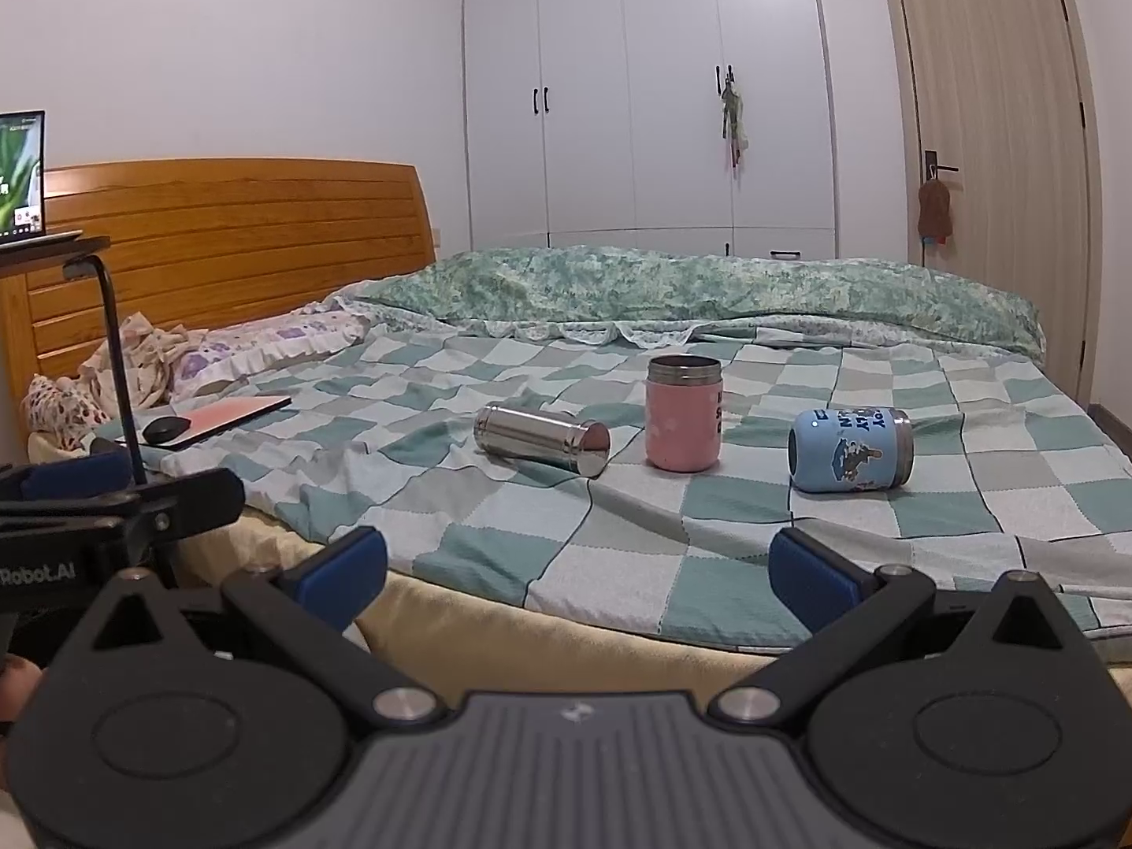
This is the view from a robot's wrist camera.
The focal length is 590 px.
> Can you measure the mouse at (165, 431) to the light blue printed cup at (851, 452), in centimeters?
91.3
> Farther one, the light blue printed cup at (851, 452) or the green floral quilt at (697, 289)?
green floral quilt
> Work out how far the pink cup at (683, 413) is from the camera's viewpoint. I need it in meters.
0.598
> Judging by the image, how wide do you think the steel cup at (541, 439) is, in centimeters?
5.4
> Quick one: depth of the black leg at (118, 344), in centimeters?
46.0
